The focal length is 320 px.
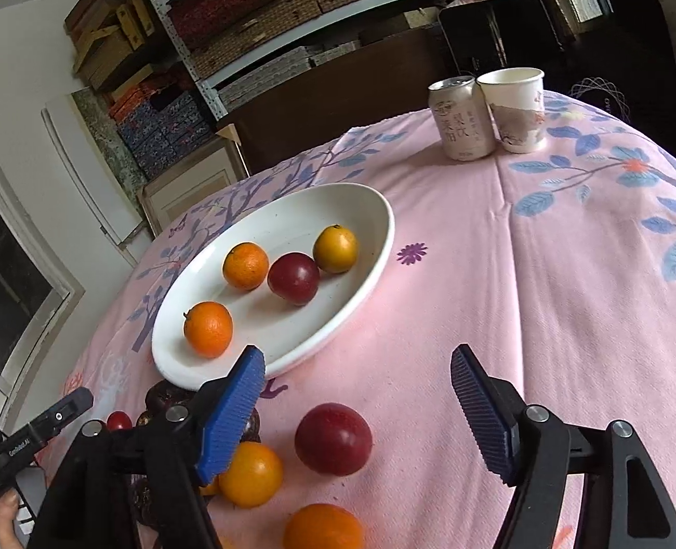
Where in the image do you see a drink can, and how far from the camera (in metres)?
(461, 118), 0.289 metres

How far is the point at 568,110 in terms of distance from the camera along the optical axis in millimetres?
292

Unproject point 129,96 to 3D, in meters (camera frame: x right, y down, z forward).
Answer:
(-1.057, -0.867, 1.155)

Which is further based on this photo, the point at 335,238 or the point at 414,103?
the point at 414,103

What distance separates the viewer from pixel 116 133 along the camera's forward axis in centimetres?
126.3

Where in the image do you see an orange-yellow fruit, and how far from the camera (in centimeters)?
(251, 473), 14.2 centimeters

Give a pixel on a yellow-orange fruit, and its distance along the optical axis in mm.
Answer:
[335,248], 246 mm

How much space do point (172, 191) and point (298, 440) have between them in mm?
1438

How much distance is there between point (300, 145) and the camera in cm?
115.1

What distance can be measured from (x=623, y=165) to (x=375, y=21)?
3.774 feet

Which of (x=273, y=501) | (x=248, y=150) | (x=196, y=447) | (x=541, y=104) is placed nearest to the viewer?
(x=196, y=447)

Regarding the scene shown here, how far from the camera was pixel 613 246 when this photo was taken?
0.153 metres

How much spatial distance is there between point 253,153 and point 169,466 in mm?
1291

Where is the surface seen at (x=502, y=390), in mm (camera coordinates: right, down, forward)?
(47, 34, 80)

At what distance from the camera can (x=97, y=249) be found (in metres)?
1.167

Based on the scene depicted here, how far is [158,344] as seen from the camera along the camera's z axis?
260 millimetres

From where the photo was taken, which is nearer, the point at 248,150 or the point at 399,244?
the point at 399,244

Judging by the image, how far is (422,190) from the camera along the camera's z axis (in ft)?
1.044

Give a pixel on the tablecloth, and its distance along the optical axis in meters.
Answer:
(591, 277), 0.152 meters

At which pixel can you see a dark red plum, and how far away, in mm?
[293,278], 238 mm

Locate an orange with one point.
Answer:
(321,543)

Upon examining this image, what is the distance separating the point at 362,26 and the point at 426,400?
129.0cm

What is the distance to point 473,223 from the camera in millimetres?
245
